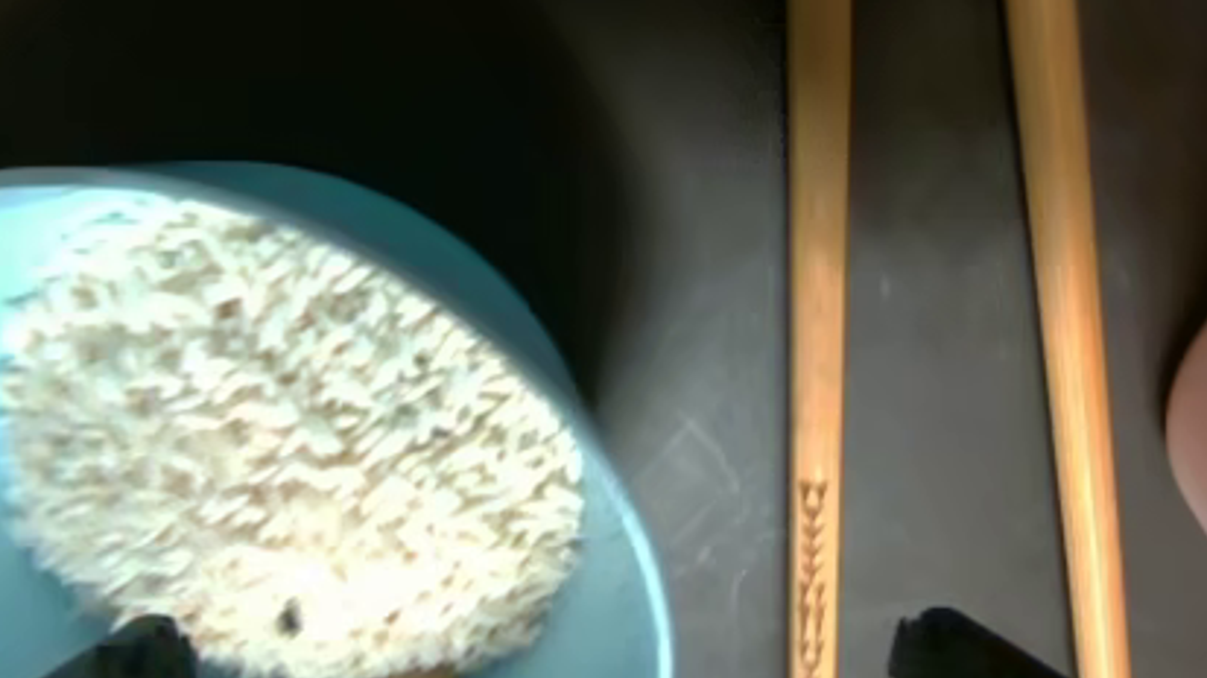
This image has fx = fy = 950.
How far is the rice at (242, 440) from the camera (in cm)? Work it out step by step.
Physical size ≈ 9.1 cm
Edges: (7, 325), (553, 592)
Apparent size = √((553 - 7)² + (592 - 325)²) = 608 px
Distance from the camera = focal length · physical size / apparent size = 950 · 9.1 / 608 = 14.2 cm
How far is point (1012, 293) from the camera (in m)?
0.134
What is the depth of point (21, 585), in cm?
14.9
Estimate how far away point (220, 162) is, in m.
0.132
